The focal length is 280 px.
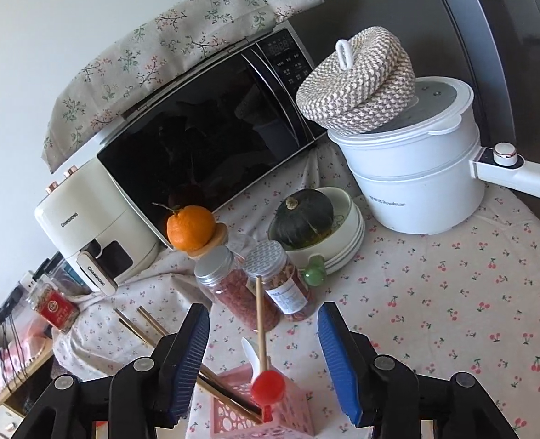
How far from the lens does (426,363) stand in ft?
0.819

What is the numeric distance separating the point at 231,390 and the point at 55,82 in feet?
3.022

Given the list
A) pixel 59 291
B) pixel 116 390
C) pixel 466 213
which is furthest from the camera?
pixel 59 291

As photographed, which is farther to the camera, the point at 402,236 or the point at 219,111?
the point at 219,111

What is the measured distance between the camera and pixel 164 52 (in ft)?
1.321

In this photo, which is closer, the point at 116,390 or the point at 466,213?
the point at 116,390

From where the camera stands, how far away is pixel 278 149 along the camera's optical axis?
561 millimetres

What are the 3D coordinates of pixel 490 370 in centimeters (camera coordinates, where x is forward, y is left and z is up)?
(19.6, -23.2, -15.1)

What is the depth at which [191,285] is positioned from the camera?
0.600 metres

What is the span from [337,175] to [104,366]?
767 millimetres

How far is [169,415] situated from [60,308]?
760mm

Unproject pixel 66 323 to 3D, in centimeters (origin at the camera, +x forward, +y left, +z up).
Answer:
(57.5, 54.4, -26.9)

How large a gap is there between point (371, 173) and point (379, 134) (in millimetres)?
62

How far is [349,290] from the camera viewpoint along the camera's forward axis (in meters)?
0.393

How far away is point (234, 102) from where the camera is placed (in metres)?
0.497

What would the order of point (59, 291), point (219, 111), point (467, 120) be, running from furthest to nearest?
1. point (59, 291)
2. point (219, 111)
3. point (467, 120)

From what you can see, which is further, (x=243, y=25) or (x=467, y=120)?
(x=243, y=25)

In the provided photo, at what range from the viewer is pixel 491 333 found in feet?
0.734

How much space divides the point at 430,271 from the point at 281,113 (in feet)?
1.288

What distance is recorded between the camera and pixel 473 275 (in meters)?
0.291

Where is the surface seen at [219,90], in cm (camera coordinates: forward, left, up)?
(47.9, 9.1, 23.8)

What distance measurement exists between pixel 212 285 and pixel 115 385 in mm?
299

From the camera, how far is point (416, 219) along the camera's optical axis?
363 mm
